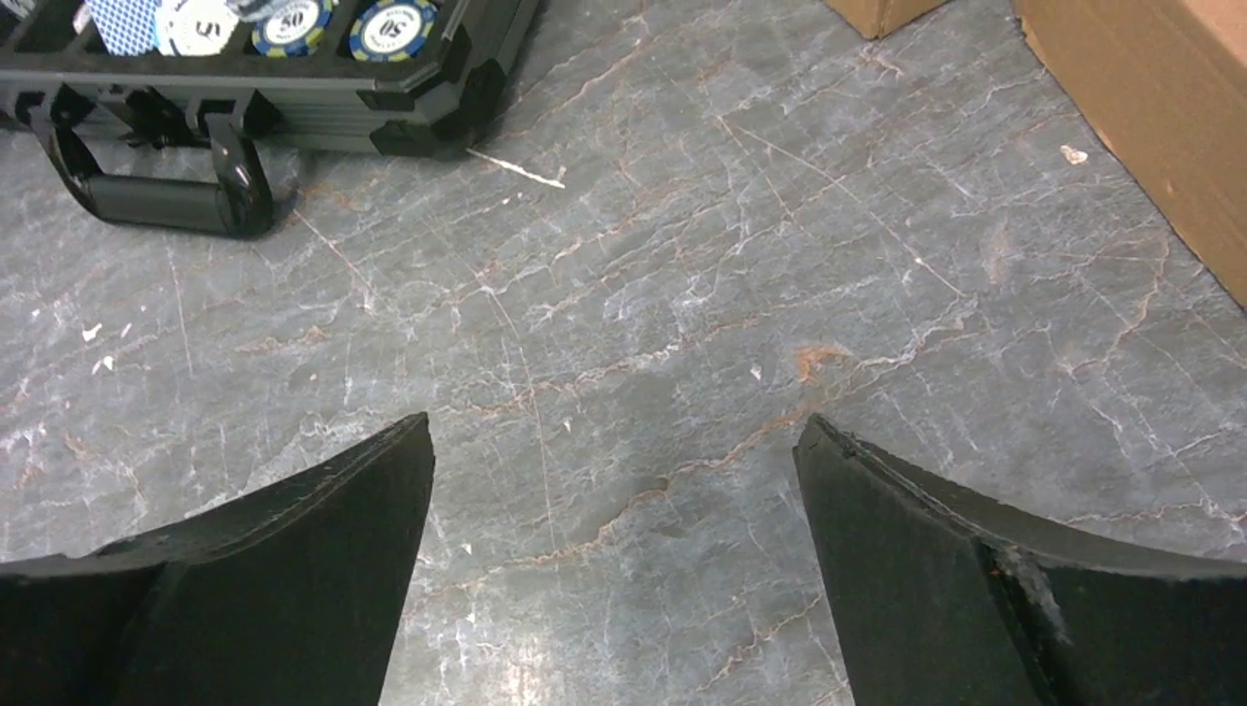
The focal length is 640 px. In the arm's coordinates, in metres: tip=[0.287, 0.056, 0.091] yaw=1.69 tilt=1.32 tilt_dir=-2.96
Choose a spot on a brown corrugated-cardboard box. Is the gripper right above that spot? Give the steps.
Brown corrugated-cardboard box: pixel (1144, 58)
Going straight down, the gripper lands at: (672, 495)
Offset right in the picture ≈ 0.168 m
Offset up in the picture ≈ 0.129 m
Picture right, in the arm's axes = (cos(yaw), sin(yaw)) = (cos(1.69), sin(1.69)) = (-0.119, 0.993)
Picture up, in the arm's axes = (-sin(yaw), cos(yaw)) = (-0.993, -0.119)
Move = offset right · picture right + offset up · picture up = 0.168 · (-0.119, 0.993) + 0.129 · (-0.993, -0.119) = (-0.148, 0.151) m
New position = tip + move = (0.287, 0.056) + (-0.148, 0.151) = (0.139, 0.207) m
Distance to move = √((-0.148)² + 0.151²) = 0.211 m
Lined up (within 0.02 m)? 0.211 ≥ 0.02, so no
